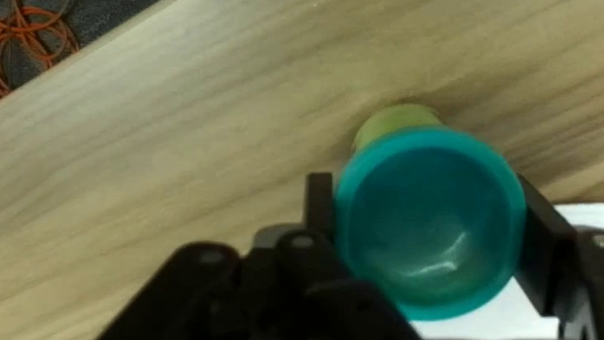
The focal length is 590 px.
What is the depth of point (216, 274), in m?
0.111
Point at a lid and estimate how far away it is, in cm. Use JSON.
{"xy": [431, 231], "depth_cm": 15.7}
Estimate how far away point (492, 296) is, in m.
0.149
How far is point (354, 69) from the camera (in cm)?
20.3
